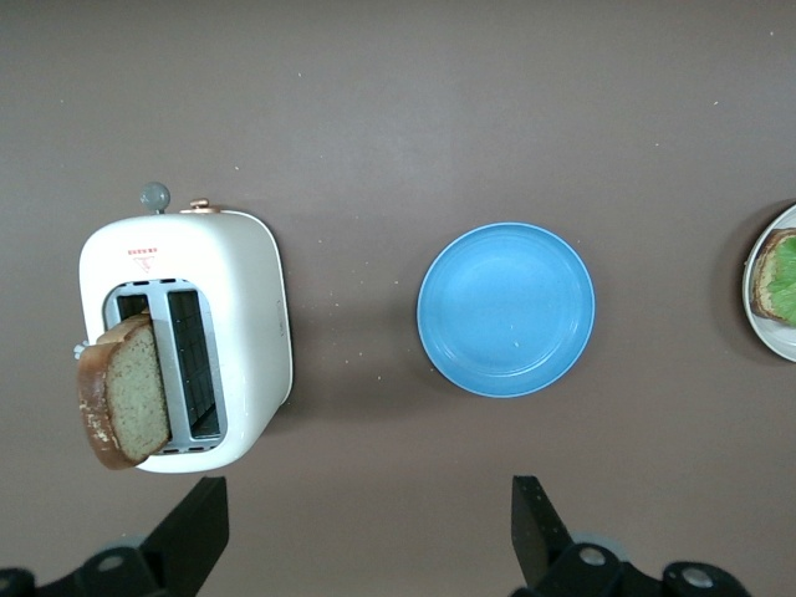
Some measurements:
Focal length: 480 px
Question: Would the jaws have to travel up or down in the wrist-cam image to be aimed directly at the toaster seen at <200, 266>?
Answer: up

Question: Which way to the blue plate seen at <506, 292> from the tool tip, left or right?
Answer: right

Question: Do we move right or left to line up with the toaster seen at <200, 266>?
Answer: left

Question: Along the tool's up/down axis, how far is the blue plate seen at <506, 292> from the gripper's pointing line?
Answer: 4.1 centimetres up

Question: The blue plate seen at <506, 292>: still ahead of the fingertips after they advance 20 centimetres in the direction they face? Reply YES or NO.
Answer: YES

